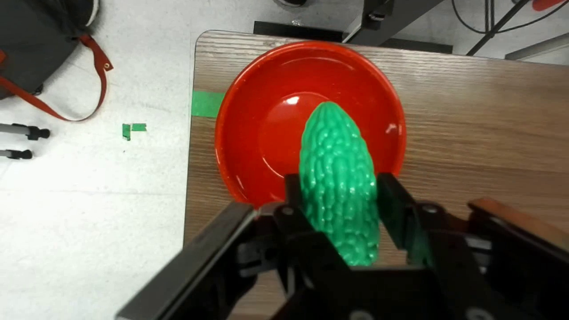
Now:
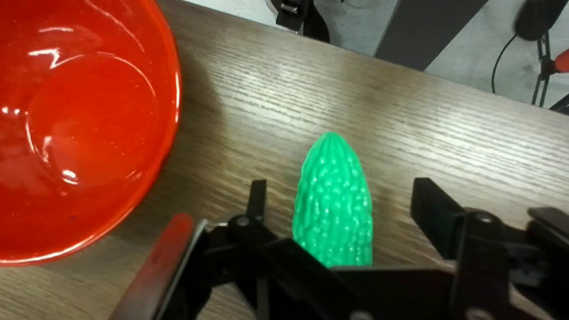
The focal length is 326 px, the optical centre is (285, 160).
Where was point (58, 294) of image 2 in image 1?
hidden
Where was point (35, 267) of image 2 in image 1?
hidden
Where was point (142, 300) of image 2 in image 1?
on the gripper
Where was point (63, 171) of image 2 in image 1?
hidden
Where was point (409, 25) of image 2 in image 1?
out of view
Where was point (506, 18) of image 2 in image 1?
out of view
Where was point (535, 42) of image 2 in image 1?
out of view
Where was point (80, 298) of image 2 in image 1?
hidden
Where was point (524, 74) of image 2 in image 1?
out of view
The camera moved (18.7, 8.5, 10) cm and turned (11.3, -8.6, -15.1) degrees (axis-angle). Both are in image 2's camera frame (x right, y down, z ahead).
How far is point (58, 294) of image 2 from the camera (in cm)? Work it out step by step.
Same point in image 1: hidden, so can't triangulate
Estimated depth ≈ 20.9 cm
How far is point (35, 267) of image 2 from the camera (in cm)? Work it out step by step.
Same point in image 1: hidden, so can't triangulate
Estimated depth ≈ 21.2 cm
